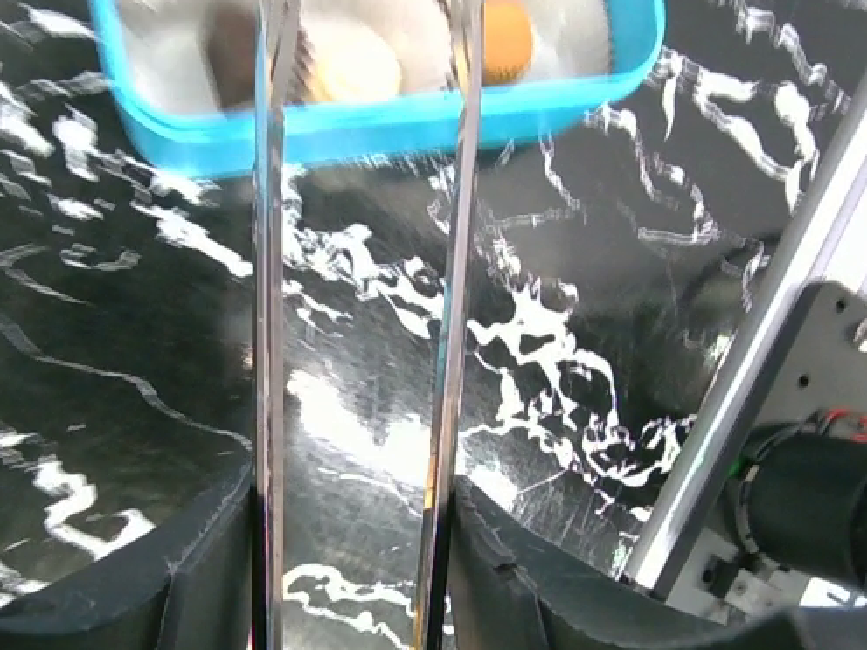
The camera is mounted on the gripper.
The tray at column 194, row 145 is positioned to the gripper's left.
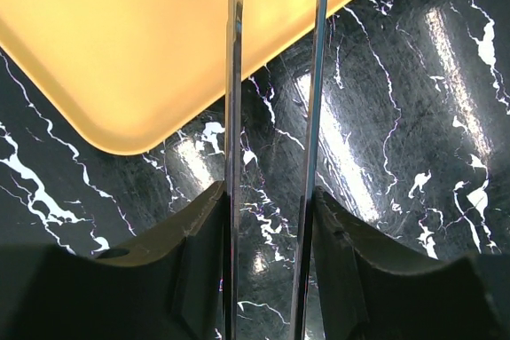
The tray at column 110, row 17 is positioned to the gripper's left.
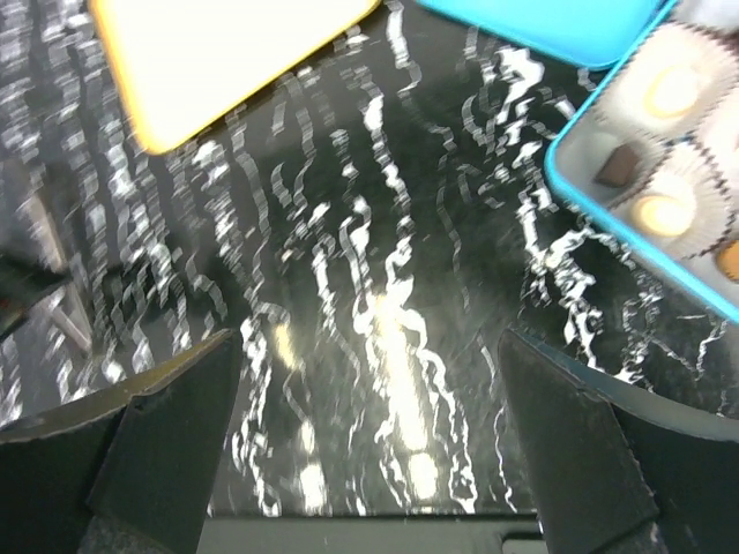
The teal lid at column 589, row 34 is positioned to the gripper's right.
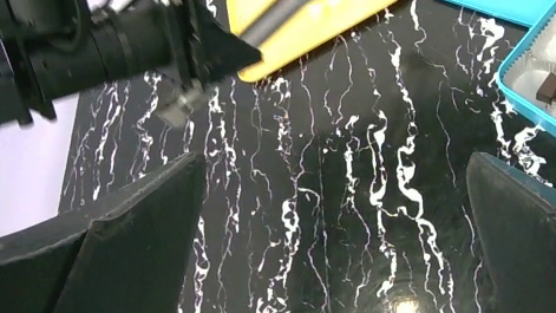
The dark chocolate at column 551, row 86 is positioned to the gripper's right.
